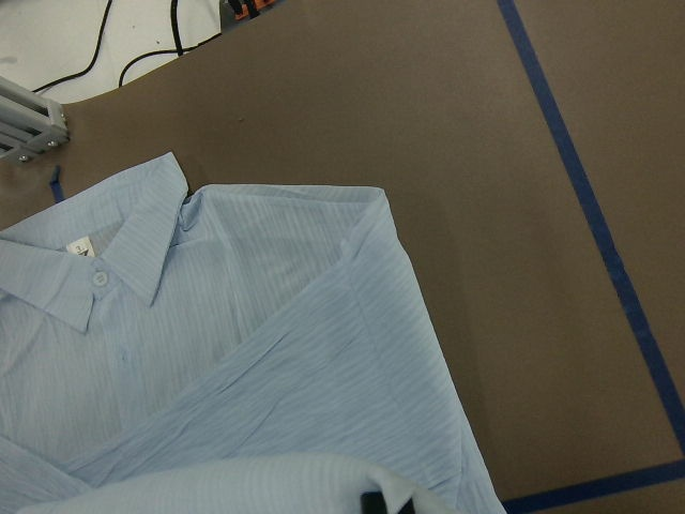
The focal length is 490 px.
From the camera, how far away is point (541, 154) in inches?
13.05

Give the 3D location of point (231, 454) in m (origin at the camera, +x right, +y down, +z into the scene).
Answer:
(-0.082, 0.146, 0.363)

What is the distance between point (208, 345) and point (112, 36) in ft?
1.388

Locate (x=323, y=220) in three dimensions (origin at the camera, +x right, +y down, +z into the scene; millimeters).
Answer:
(-15, -26, 366)

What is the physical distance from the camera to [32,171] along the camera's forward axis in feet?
1.478

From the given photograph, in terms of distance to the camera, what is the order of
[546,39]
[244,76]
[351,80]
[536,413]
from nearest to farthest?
[536,413] → [546,39] → [351,80] → [244,76]

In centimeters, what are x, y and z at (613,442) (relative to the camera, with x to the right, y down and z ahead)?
(16.3, 11.3, 29.8)

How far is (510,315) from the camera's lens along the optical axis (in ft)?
1.063

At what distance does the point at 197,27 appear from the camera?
55.1 cm

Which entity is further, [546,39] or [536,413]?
[546,39]

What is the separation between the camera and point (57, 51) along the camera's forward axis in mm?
608

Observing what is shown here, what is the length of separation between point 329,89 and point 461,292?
7.26 inches

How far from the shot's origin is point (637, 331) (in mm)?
302

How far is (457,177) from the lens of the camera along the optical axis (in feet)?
1.132

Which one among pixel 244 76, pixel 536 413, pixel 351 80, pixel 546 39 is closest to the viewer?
pixel 536 413

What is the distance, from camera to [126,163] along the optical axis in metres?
0.425

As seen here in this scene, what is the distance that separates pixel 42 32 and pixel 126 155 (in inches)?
13.18

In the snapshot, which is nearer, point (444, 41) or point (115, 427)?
point (444, 41)

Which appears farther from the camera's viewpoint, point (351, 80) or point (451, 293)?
point (351, 80)

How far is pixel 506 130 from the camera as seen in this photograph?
1.115 feet

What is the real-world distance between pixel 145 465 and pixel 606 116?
41.6 cm

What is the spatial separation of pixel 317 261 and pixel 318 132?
0.101 meters

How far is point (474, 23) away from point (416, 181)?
0.122 meters
